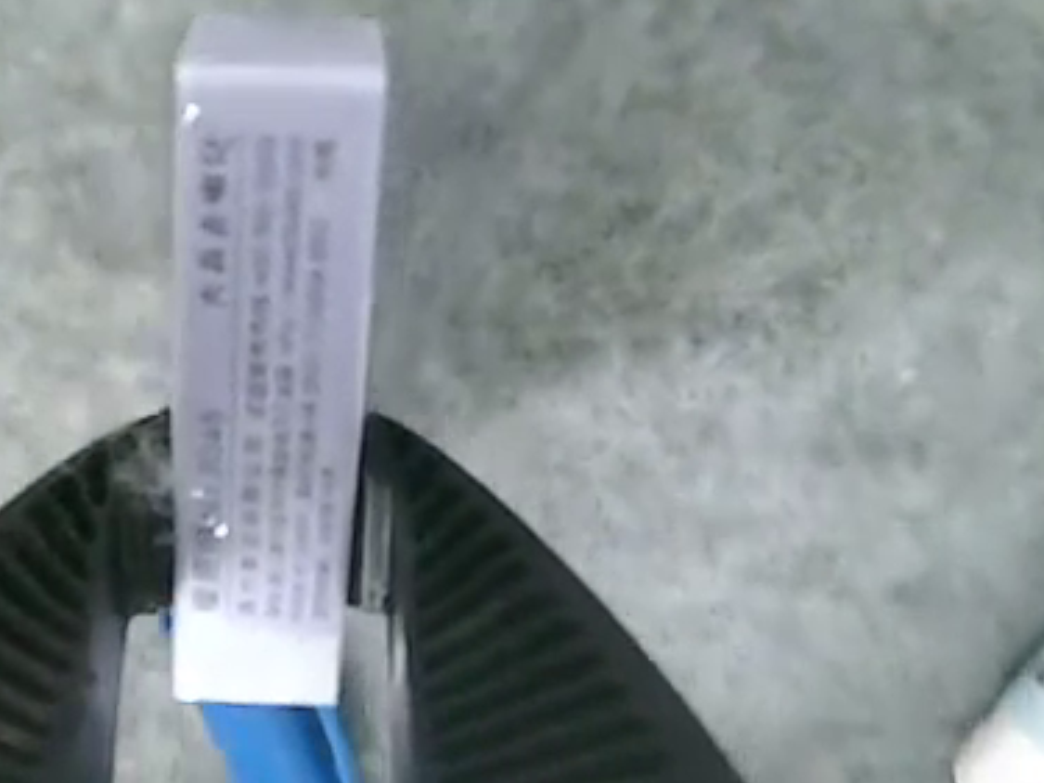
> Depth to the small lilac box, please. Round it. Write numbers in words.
Eleven centimetres.
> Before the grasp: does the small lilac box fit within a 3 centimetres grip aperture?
Yes.
